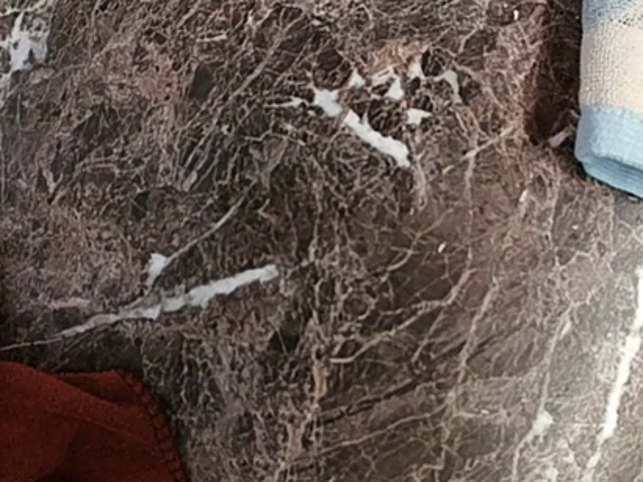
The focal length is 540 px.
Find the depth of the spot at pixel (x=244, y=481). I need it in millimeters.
About 169 millimeters.
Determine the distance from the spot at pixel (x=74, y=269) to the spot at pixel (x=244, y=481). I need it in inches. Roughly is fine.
About 4 inches.
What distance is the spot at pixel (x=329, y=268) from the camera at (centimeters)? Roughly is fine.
About 17 centimeters.
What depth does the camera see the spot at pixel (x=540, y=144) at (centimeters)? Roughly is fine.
About 16 centimeters.
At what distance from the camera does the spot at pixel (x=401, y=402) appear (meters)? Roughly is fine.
About 0.17 meters.
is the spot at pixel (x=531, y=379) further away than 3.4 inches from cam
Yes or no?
Yes.
